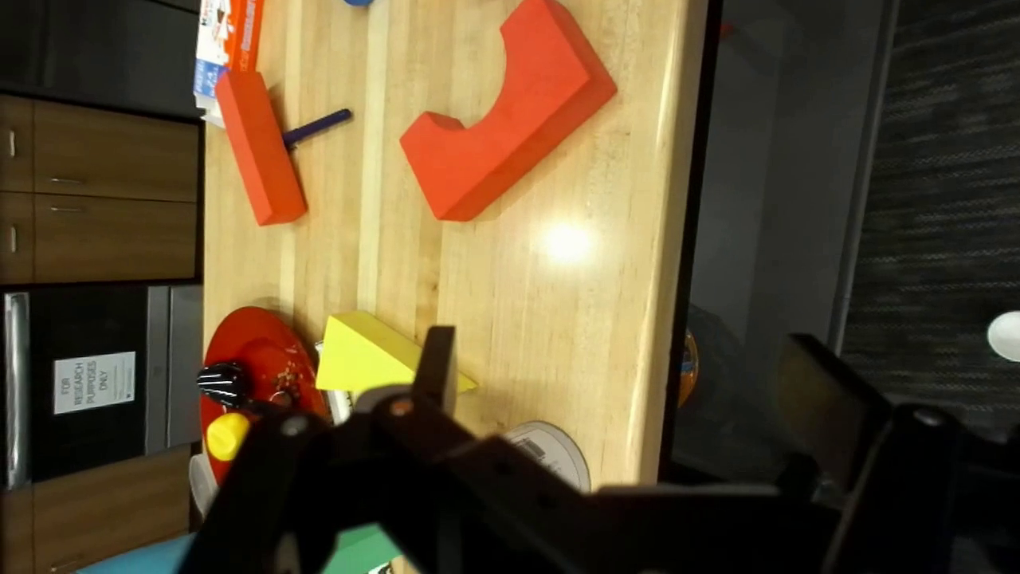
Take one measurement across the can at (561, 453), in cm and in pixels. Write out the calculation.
Real size: about 5.8 cm
Edges: (520, 424), (588, 473)
Apparent size = sqrt((588 - 520)^2 + (473 - 424)^2) = 84 px
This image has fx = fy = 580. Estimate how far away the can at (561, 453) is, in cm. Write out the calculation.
Distance from the camera = focal length * real size / apparent size = 580 * 5.8 / 84 = 40.0 cm
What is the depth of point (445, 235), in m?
0.472
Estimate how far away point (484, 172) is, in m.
0.391
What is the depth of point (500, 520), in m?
0.081
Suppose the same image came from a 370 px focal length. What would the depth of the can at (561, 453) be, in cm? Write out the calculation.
Distance from the camera = focal length * real size / apparent size = 370 * 5.8 / 84 = 25.5 cm
